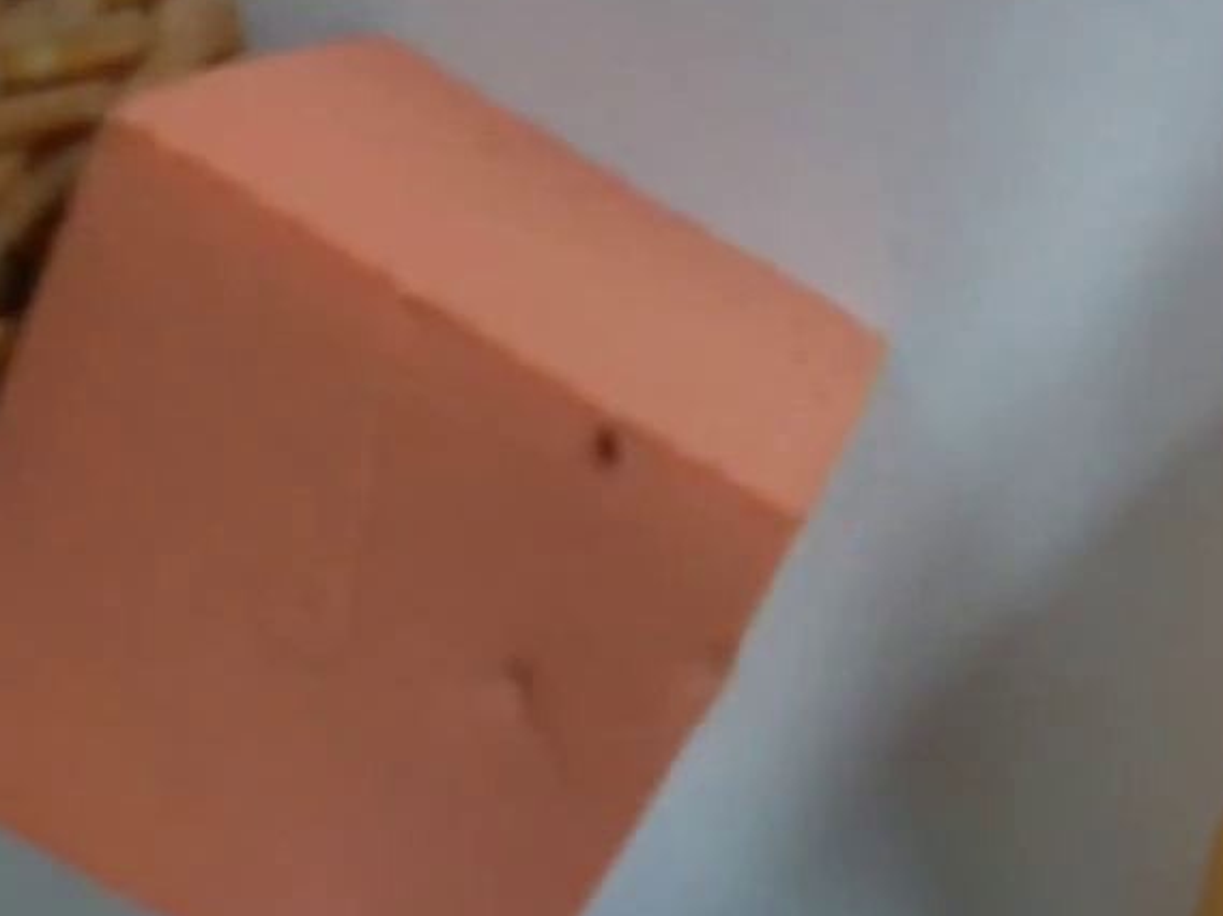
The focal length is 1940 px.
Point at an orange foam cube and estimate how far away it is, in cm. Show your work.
Location: (336, 577)
Edges: (20, 342), (704, 710)
Size in the image = √((704 − 20)² + (710 − 342)²) = 777 px
Physical size ≈ 3.2 cm
Depth = focal length × physical size ÷ size in the image = 1940 × 3.2 ÷ 777 = 8.0 cm
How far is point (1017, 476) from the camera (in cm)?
11.3
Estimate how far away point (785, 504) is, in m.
0.078
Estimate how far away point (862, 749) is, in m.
0.120
